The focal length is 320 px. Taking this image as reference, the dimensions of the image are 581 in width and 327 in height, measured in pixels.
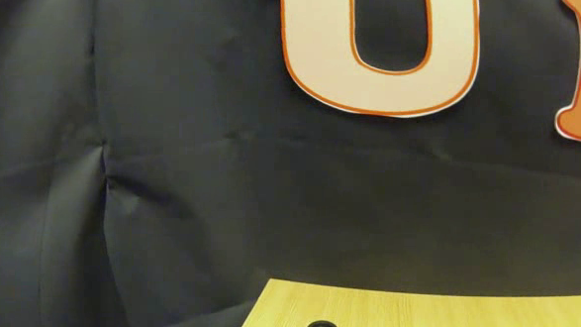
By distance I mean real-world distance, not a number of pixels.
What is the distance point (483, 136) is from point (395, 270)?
10.69 inches

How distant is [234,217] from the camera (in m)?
0.475

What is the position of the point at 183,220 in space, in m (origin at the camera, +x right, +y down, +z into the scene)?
(-0.174, 0.100, 0.485)

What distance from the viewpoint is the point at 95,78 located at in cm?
41.6

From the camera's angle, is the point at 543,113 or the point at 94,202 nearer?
the point at 543,113

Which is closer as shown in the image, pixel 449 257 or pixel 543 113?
pixel 543 113

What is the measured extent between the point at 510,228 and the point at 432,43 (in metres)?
0.310

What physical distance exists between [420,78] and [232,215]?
0.345 m

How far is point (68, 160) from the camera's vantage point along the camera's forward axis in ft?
1.452

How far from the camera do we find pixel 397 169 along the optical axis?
40.1 cm

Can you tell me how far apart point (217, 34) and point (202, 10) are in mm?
51

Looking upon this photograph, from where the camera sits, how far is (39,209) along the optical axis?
0.404 m

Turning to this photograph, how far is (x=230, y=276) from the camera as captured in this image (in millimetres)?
514

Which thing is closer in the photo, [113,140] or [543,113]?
[543,113]

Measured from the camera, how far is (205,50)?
0.406 metres

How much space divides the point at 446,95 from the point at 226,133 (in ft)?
0.968

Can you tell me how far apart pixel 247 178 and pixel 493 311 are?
522 mm

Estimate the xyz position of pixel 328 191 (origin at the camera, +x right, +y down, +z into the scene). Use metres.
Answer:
(0.052, 0.044, 0.436)

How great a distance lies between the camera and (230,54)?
1.324 feet

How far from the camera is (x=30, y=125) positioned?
384mm

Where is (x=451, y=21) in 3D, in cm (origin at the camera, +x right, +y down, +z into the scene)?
(18.8, -20.4, 31.1)
